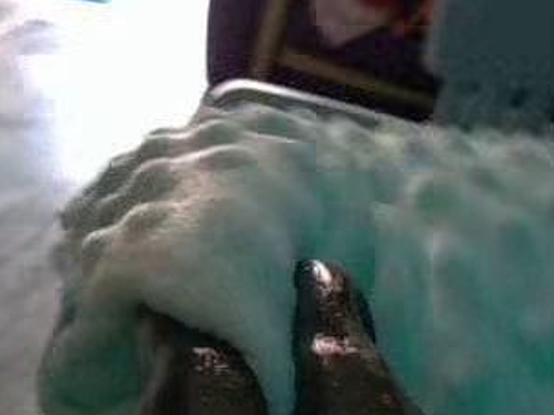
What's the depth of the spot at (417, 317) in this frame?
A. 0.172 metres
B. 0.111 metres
B. 0.111 metres
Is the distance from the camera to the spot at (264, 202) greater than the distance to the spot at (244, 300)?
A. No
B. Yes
B. Yes
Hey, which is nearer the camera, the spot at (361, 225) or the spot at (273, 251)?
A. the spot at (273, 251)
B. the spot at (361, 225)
A. the spot at (273, 251)
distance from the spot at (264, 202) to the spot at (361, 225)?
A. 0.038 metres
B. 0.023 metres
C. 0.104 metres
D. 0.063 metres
B. 0.023 metres
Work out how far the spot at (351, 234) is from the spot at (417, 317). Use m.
0.017 metres
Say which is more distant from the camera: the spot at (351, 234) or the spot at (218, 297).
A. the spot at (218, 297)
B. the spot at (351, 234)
B. the spot at (351, 234)
